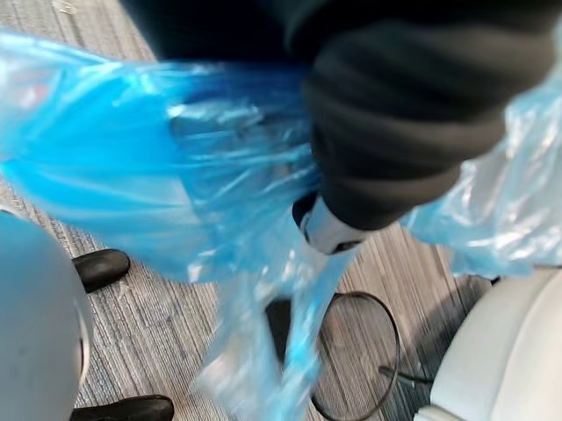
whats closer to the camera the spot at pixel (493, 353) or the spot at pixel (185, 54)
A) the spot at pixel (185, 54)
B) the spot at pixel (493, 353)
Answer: A)
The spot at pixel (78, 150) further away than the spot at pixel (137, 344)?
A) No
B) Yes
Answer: A)
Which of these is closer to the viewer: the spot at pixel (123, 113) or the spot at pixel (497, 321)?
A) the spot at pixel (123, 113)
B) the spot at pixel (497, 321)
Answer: A)
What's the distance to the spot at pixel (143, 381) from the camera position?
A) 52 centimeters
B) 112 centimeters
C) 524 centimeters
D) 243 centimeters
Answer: A)
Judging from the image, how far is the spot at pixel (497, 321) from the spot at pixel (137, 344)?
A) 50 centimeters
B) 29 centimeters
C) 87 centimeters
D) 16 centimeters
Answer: C)
